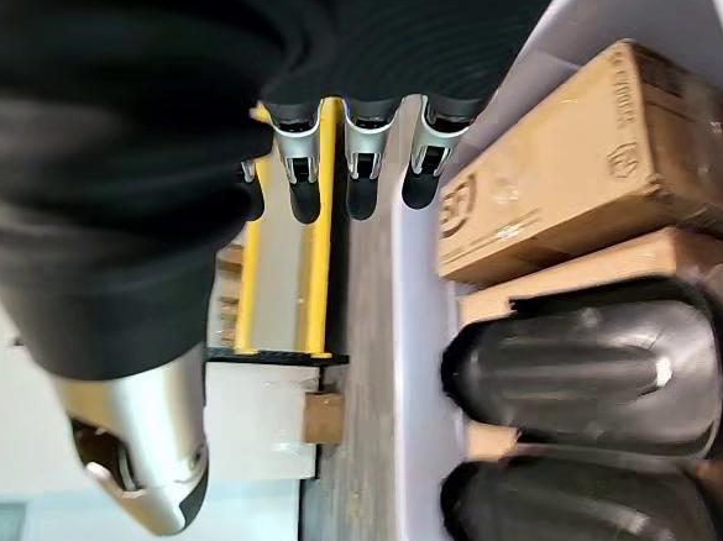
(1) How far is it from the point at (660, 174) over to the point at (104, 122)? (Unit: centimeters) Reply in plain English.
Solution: About 33.7 centimetres apart.
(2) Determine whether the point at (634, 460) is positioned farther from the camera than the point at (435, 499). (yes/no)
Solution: no
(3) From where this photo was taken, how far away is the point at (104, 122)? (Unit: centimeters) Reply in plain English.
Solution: Approximately 4.5 centimetres.
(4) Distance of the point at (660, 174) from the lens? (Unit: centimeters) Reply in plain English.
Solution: I'd estimate 28.1 centimetres.
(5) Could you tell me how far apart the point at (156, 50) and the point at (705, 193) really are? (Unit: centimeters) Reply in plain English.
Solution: Close to 36.4 centimetres.
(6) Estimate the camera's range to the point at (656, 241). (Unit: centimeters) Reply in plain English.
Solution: That's 30.5 centimetres.
